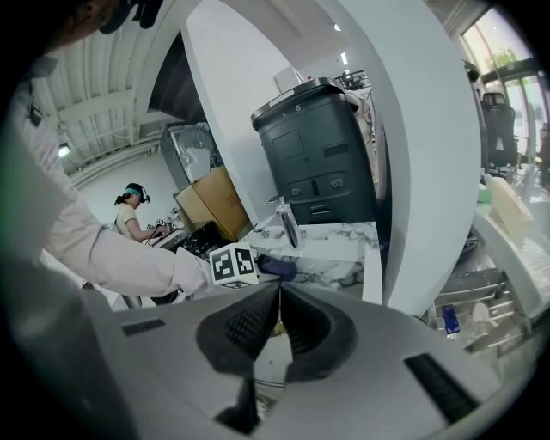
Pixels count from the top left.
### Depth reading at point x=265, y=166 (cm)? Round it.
About 94 cm

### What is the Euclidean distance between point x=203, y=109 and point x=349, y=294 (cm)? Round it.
About 119 cm

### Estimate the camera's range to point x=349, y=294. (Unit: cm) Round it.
About 32 cm

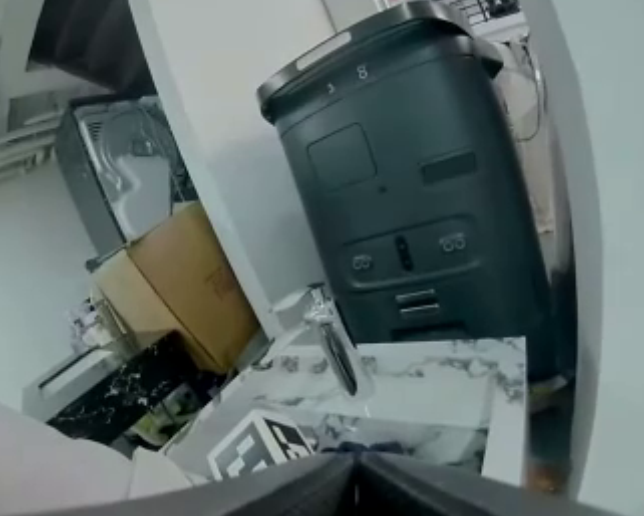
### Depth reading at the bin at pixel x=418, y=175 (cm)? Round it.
About 61 cm

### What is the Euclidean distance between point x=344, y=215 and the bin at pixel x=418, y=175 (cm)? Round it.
About 20 cm

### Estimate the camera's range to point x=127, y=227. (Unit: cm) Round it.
About 139 cm

